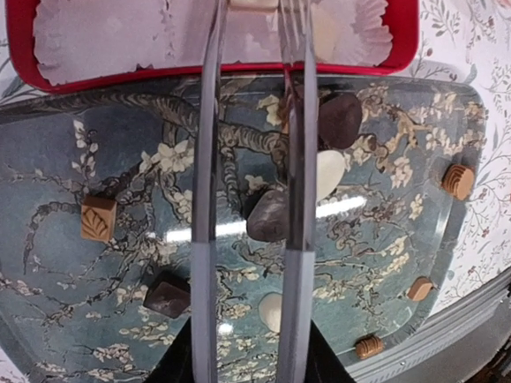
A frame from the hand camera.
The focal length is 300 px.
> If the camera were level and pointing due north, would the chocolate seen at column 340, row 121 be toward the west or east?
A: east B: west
A: east
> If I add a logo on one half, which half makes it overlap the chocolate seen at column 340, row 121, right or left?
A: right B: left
A: right
